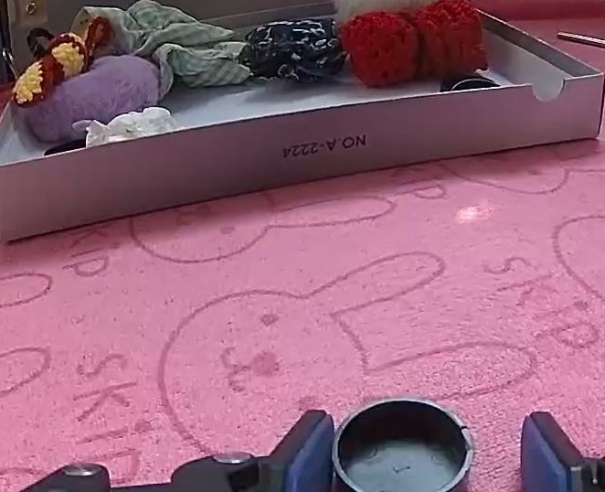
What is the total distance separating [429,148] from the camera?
1.015ft

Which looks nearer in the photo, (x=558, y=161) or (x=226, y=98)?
(x=558, y=161)

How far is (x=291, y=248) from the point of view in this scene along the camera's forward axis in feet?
0.85

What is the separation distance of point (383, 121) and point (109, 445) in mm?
183

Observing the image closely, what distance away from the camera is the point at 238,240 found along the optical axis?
268mm

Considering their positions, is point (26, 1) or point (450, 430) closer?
point (450, 430)

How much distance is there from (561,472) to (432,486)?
0.05 metres

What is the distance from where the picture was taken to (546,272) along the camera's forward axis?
0.23 m

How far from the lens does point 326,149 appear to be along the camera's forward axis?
297 mm

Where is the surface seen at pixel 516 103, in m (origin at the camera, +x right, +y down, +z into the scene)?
(0.099, -0.068, 0.305)

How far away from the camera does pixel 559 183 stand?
29.0 centimetres

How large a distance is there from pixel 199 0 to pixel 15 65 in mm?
146

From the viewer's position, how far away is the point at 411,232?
10.26 inches

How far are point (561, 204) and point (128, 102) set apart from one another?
0.766ft

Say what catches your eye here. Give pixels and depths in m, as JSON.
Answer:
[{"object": "grey open box", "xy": [284, 156], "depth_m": 0.294}, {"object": "round black cap", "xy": [403, 460], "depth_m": 0.158}]

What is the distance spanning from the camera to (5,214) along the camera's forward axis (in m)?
0.28

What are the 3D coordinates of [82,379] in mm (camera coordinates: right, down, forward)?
(-70, 41, 206)

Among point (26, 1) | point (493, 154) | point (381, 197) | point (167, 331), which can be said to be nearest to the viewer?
point (167, 331)
